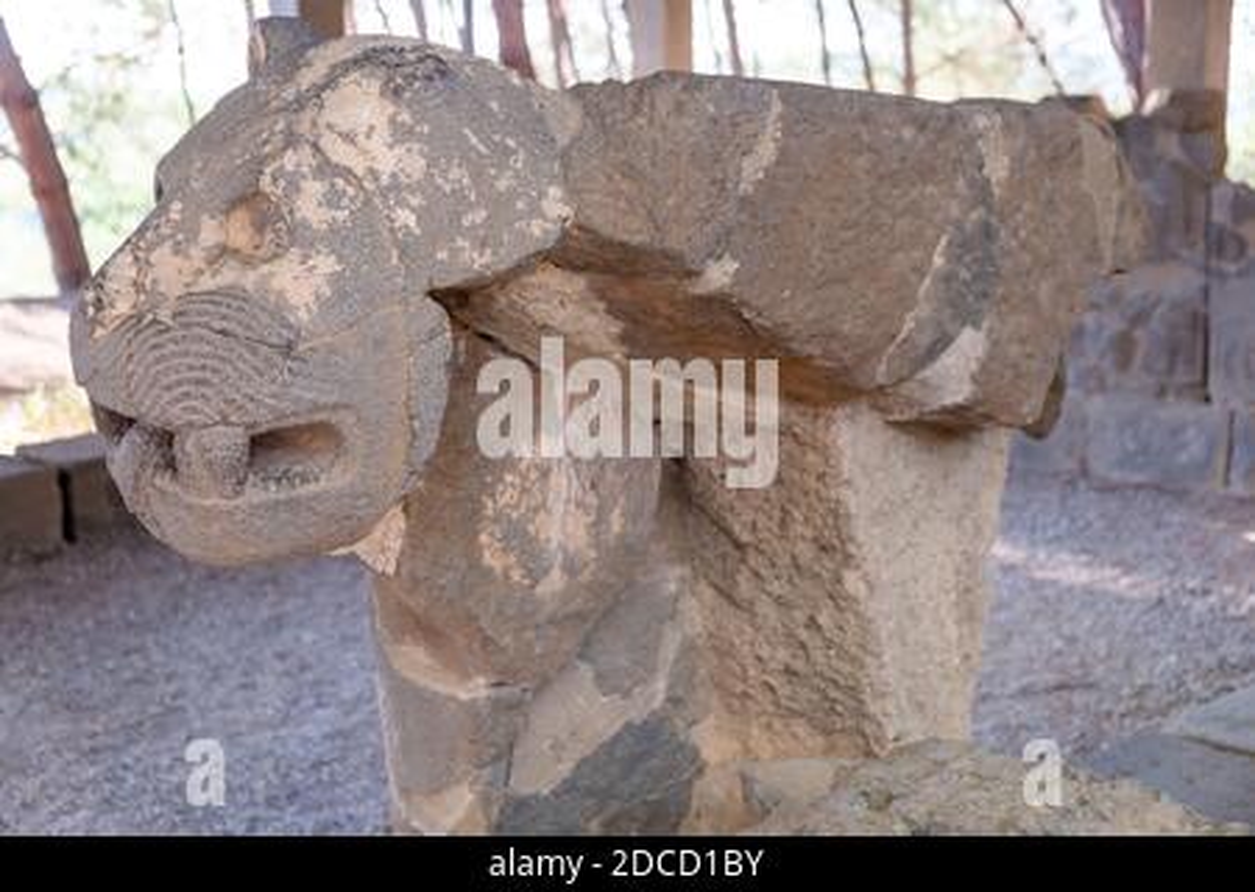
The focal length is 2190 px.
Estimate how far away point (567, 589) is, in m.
3.028
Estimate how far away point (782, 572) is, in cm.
321.4
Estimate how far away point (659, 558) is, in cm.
328.7
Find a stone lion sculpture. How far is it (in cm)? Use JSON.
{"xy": [609, 257], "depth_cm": 272.0}
